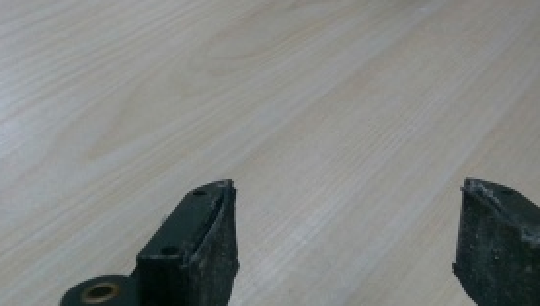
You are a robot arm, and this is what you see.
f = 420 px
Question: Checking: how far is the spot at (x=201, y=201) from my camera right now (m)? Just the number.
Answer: 0.092

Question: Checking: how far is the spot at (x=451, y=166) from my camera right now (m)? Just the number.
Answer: 0.209

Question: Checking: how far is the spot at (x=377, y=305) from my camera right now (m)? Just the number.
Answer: 0.165

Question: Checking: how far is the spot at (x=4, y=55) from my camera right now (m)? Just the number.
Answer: 0.254

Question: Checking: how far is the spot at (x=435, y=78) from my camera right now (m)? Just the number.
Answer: 0.250

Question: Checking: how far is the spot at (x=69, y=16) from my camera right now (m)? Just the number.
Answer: 0.277

